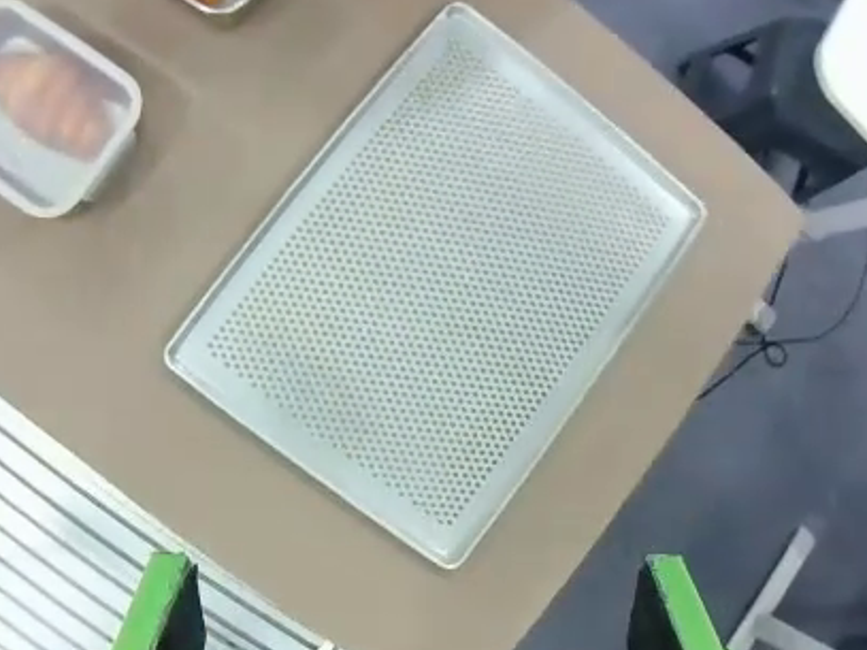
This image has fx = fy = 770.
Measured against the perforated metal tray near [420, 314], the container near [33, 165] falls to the left in the image.
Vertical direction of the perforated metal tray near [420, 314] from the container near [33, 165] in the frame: down
